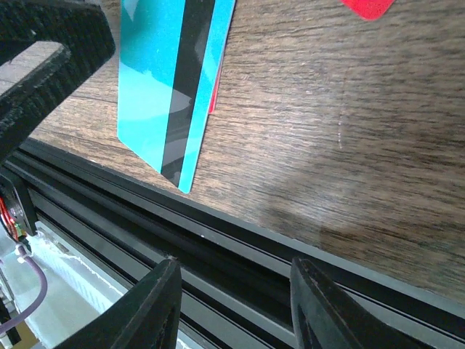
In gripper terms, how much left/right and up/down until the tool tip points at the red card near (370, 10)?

right 3.1 cm, up 7.8 cm

